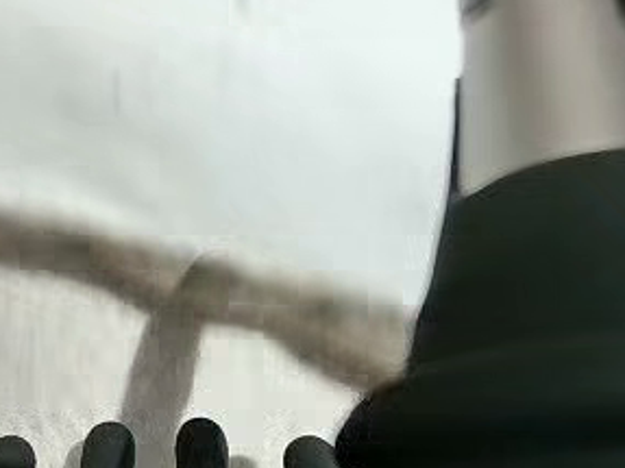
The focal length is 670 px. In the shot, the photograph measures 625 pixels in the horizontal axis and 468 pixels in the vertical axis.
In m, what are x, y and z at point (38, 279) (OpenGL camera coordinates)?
(-0.081, -0.014, -0.190)

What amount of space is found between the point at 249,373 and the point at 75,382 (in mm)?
51

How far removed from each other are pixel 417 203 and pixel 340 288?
0.031 metres

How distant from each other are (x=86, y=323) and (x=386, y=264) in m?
0.088

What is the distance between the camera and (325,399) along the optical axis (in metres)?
0.199

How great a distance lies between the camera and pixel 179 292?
7.63 inches

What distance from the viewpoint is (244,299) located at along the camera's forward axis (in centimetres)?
19.6

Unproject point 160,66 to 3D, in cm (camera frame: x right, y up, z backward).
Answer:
(-4.1, 4.6, -18.2)

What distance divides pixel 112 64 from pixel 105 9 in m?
0.015

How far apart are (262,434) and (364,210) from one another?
0.228ft

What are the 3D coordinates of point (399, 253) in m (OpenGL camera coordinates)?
(0.024, -0.006, -0.196)

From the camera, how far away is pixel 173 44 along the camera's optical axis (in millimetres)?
184

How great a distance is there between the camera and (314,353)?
200 mm

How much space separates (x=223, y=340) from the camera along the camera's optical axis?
196mm

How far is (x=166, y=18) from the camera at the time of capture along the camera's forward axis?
0.185 metres

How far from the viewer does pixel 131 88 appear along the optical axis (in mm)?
180

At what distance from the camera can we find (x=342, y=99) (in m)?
0.193

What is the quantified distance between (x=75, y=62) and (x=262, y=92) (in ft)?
0.170
